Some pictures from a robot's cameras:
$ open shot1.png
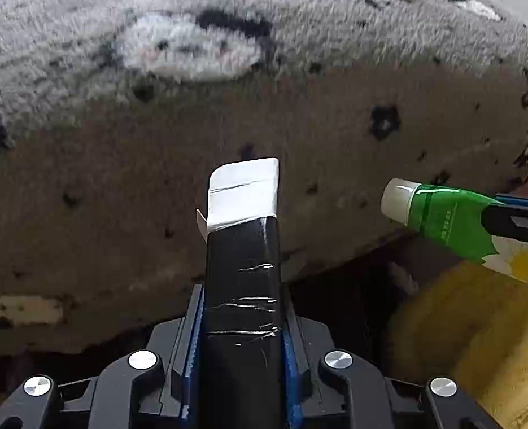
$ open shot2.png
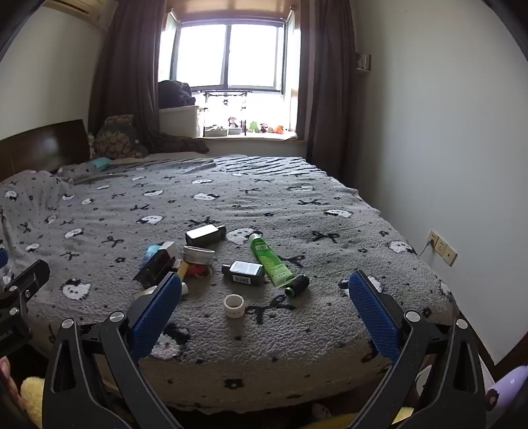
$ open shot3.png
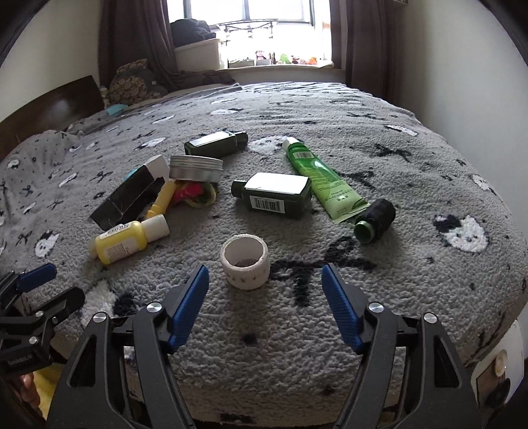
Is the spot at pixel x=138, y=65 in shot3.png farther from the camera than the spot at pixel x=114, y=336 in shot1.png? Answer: Yep.
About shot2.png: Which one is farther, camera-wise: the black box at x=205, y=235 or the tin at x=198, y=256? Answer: The black box.
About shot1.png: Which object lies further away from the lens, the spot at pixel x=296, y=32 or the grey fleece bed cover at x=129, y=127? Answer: The spot at pixel x=296, y=32.
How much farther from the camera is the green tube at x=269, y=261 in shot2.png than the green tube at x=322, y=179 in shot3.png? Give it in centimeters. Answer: 20 cm.
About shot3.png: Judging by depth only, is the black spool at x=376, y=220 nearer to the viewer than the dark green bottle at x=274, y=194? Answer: Yep.
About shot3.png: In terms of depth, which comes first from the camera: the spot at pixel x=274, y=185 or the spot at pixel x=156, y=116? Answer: The spot at pixel x=274, y=185.
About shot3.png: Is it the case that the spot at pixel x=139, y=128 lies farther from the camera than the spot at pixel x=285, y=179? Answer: Yep.
